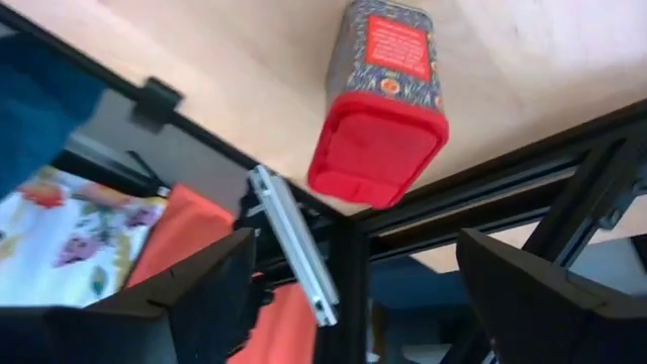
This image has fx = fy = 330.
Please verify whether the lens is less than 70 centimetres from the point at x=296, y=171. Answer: yes
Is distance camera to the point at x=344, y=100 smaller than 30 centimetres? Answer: yes
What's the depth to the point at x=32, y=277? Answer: about 136.0 centimetres
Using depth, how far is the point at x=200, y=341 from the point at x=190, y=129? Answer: about 21.4 centimetres
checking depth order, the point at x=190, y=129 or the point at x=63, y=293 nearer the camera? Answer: the point at x=190, y=129
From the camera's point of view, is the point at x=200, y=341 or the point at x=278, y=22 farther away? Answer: the point at x=278, y=22
